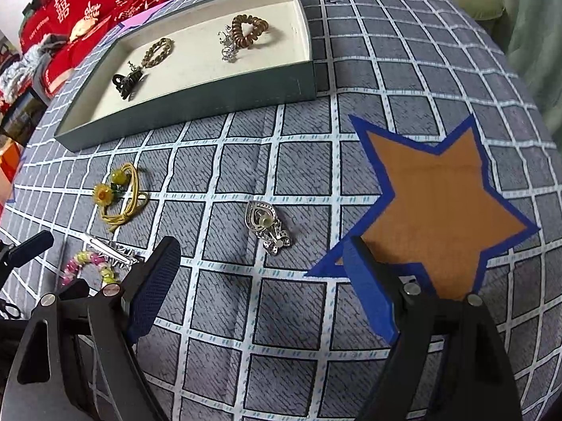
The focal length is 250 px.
Measured across, the silver brooch at column 261, row 220 comes to 1.5 cm.
Checking the silver brooch at column 261, row 220 against the cream tray, the farther from the camera turns out to be the cream tray.
The distance from the silver brooch at column 261, row 220 to the cream tray at column 210, row 94 is 9.8 cm.
